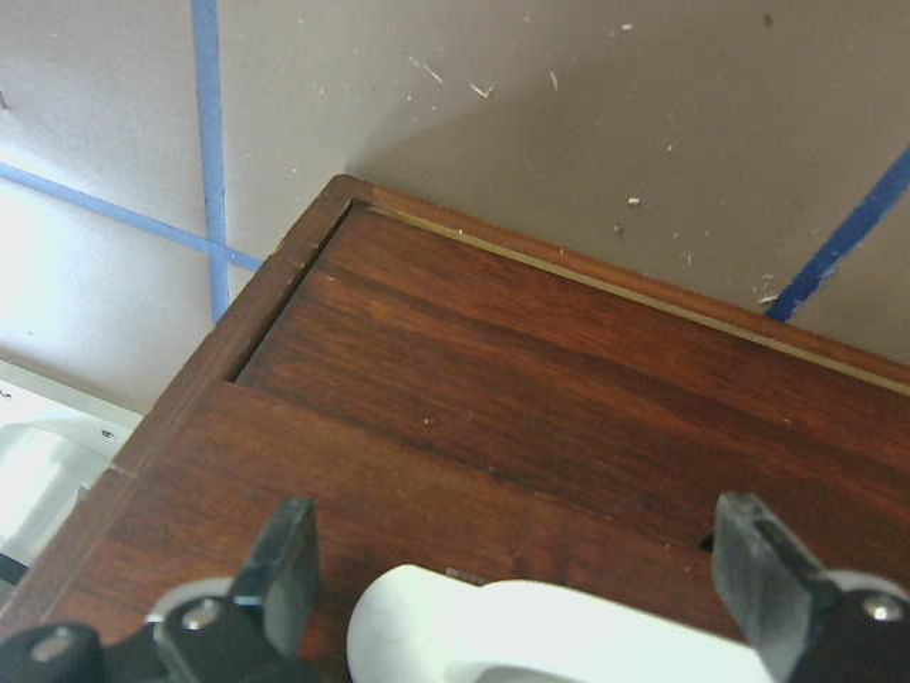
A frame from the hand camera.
What's the offset between my fingertips and the white bar handle at pixel (541, 633), per axis of my own frame?
a. right by 0.7 centimetres, down by 3.7 centimetres, forward by 0.2 centimetres b. right by 0.7 centimetres, up by 3.7 centimetres, forward by 0.2 centimetres
Answer:
a.
